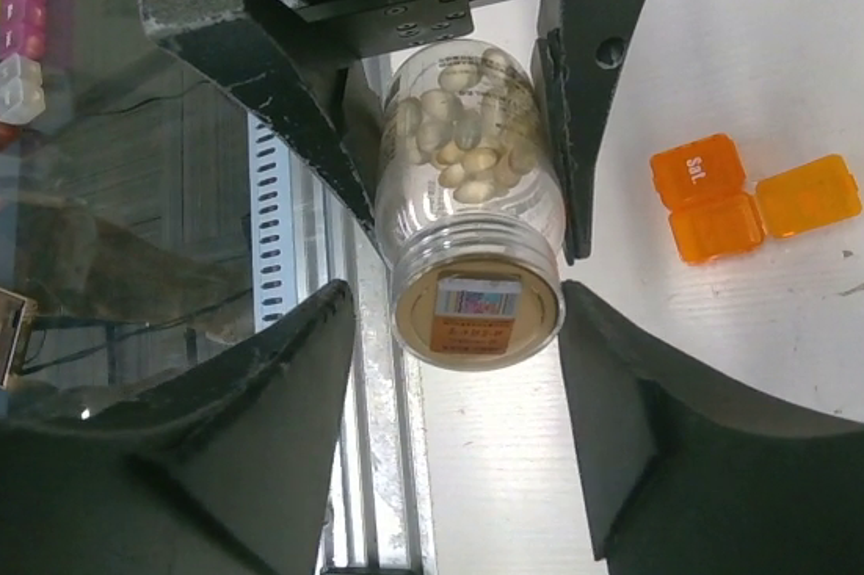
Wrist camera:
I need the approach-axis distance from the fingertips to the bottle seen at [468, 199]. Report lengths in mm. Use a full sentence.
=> The remaining forward travel before the fingers are even with the bottle seen at [468, 199] is 14 mm.
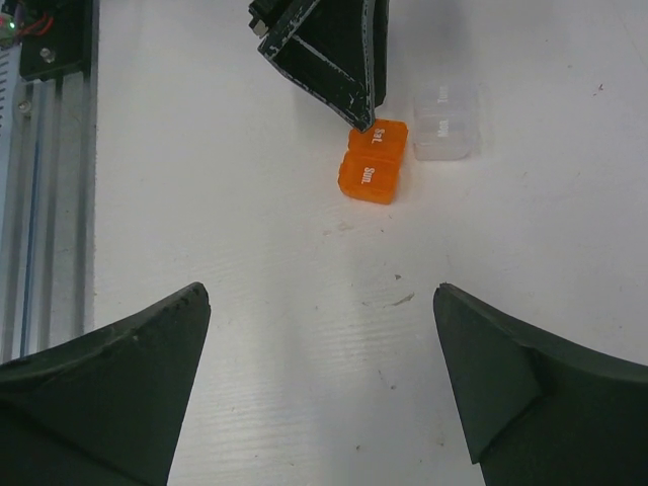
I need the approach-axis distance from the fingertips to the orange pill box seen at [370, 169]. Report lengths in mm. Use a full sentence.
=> The remaining forward travel before the fingers are even with the orange pill box seen at [370, 169] is 133 mm.
